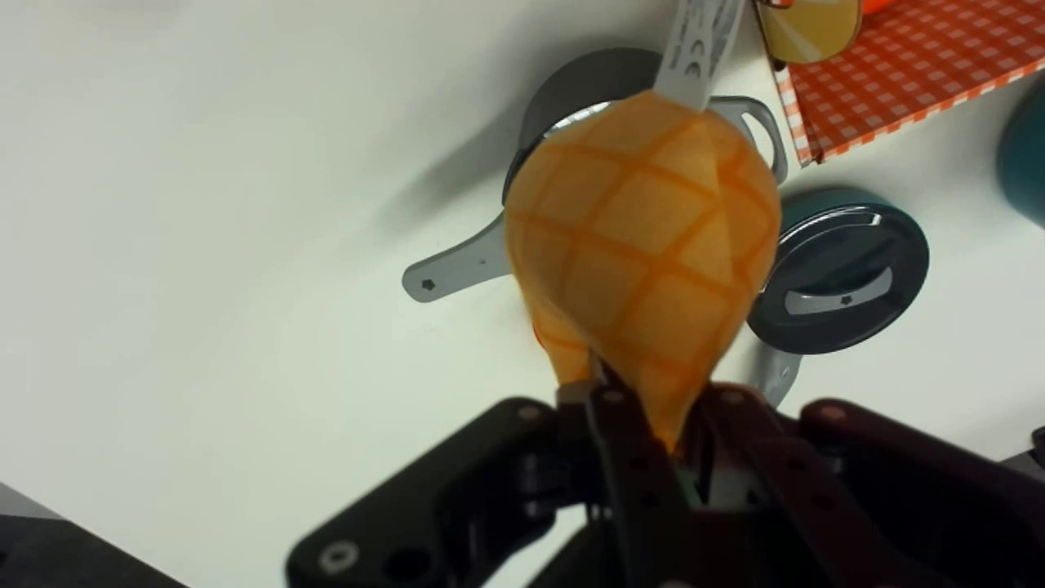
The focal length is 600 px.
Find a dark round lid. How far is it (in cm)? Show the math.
Pixel: (851, 266)
Endpoints: (818, 352), (870, 194)
Apparent size = sqrt((870 - 818)^2 + (352 - 194)^2) = 166 px
True size ≈ 10.9 cm
Distance from the camera = focal length * true size / apparent size = 600 * 10.9 / 166 = 39.4 cm
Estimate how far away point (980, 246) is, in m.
0.403
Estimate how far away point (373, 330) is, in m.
0.427
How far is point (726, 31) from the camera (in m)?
0.147
